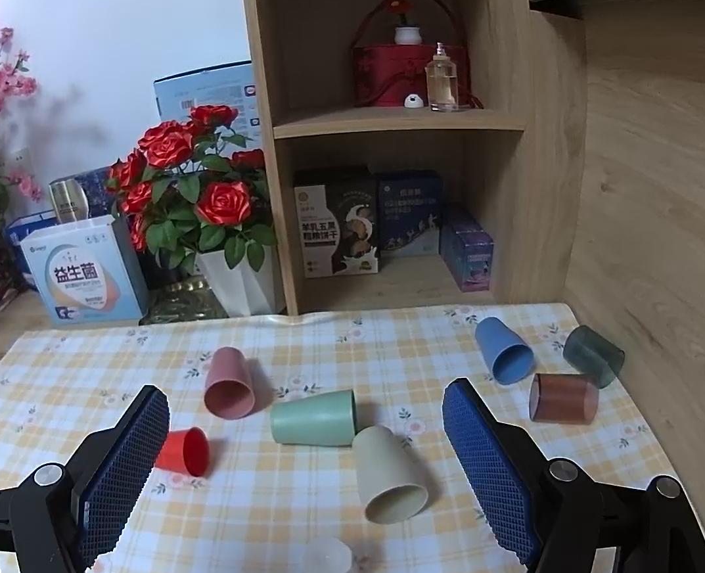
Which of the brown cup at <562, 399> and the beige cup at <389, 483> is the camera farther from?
I'd go with the brown cup.

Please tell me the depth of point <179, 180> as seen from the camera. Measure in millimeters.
Roughly 543 mm from the viewpoint.

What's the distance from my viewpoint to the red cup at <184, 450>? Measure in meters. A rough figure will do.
Roughly 0.43 m from the viewpoint.

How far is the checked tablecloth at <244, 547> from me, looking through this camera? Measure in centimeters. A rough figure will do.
37 cm from the camera.

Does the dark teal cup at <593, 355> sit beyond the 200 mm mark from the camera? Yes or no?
yes

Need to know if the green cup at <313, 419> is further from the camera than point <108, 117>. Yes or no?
no

